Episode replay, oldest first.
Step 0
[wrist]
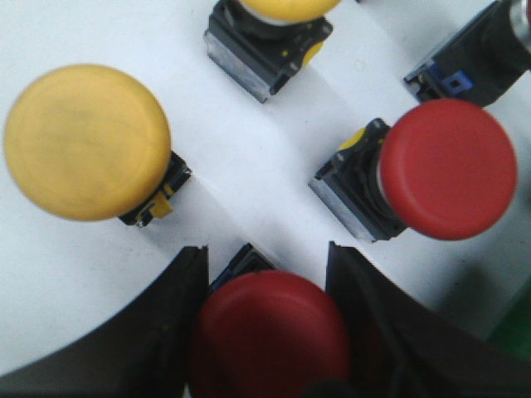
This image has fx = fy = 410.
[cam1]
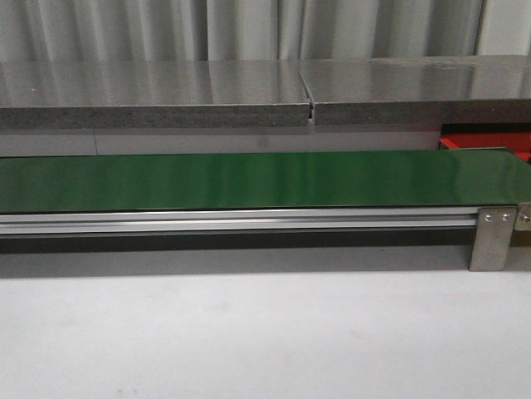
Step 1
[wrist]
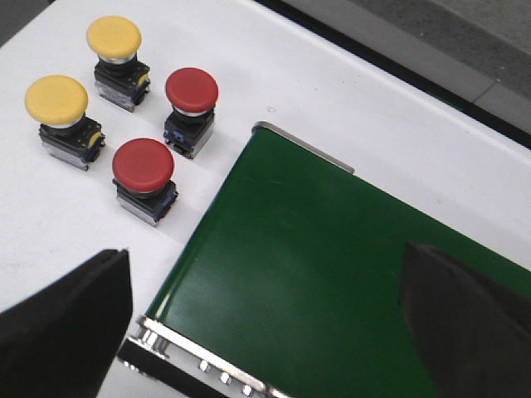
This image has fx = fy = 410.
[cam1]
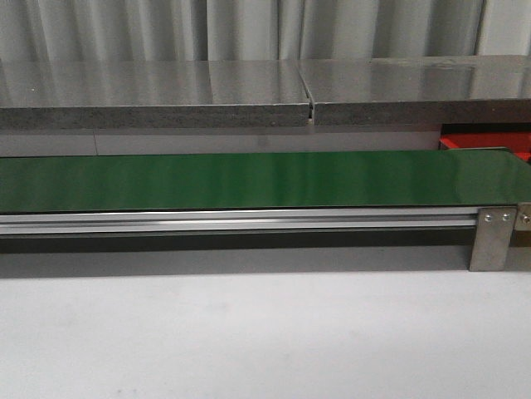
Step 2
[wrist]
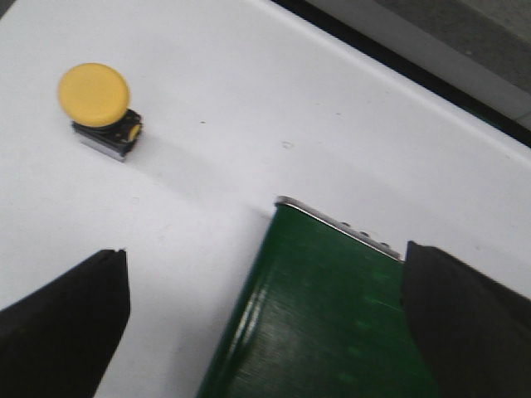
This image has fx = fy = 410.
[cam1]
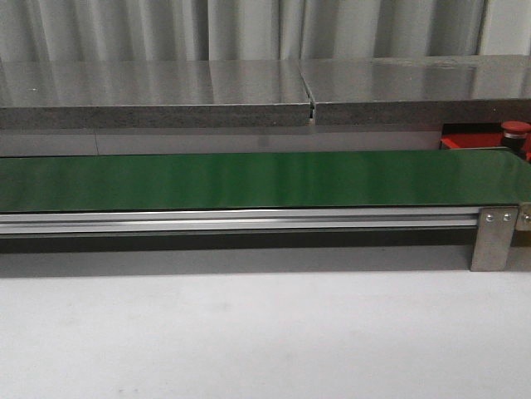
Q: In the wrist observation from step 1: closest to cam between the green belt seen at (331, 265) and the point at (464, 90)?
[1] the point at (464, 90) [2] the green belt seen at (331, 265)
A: 2
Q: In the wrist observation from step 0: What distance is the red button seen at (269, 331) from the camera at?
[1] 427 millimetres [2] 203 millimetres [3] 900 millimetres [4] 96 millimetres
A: 4
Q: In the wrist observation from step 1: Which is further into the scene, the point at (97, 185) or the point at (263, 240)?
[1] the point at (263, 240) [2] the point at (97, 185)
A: 2
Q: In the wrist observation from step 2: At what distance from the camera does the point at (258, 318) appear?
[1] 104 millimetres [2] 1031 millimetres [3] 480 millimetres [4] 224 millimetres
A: 4
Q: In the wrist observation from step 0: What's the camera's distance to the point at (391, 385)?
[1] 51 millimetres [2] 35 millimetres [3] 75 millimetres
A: 3
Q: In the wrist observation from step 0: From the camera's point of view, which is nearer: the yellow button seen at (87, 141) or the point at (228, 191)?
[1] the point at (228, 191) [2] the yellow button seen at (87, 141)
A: 2
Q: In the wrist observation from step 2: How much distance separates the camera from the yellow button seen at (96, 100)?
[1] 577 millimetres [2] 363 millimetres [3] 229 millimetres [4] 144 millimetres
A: 3
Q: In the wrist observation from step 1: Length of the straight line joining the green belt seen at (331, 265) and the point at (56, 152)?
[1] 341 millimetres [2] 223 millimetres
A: 2
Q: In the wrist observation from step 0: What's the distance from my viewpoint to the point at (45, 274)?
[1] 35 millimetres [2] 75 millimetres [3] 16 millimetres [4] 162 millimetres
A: 4
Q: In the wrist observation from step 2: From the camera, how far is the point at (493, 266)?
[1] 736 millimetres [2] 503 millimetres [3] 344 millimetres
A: 3
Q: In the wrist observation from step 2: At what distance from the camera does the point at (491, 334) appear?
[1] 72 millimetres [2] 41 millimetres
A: 1
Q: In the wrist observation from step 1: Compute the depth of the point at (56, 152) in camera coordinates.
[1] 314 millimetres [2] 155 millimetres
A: 1
